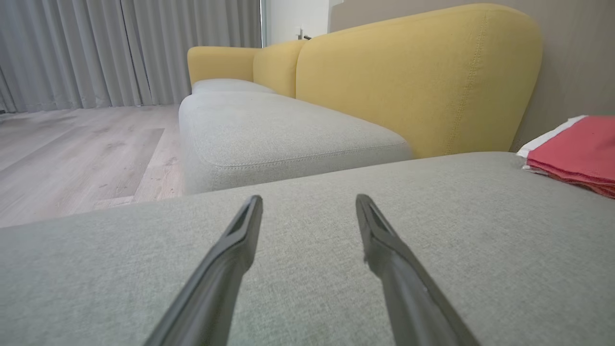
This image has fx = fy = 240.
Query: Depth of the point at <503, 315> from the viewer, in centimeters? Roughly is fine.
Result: 12 centimeters
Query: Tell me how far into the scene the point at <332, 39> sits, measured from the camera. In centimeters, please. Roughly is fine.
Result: 107 centimeters
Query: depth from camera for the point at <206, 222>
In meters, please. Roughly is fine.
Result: 0.20 meters
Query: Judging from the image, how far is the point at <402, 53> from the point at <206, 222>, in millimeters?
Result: 748 millimeters
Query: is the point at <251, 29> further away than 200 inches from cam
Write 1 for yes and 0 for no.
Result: 0
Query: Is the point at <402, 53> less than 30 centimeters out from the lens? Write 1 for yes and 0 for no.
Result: 0
